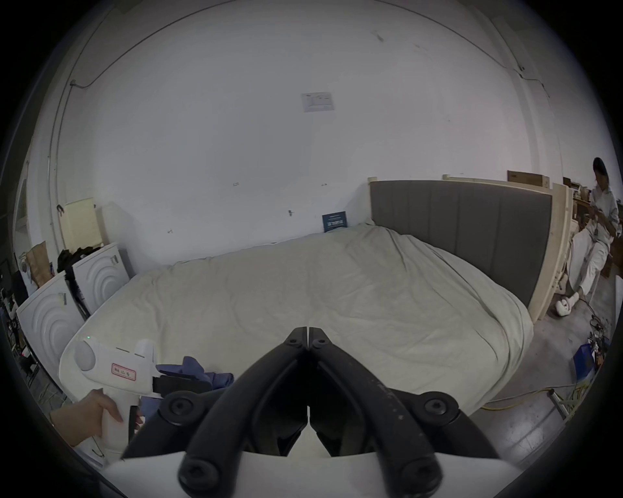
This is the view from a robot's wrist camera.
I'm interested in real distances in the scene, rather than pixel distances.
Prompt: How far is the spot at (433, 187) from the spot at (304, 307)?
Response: About 64 cm

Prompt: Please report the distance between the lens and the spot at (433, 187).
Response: About 58 cm

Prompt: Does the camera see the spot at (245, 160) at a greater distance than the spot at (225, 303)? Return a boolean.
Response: True

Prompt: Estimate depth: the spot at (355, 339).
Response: About 38 cm

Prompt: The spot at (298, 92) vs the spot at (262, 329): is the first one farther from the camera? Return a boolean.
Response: True

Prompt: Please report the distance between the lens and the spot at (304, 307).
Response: About 52 cm

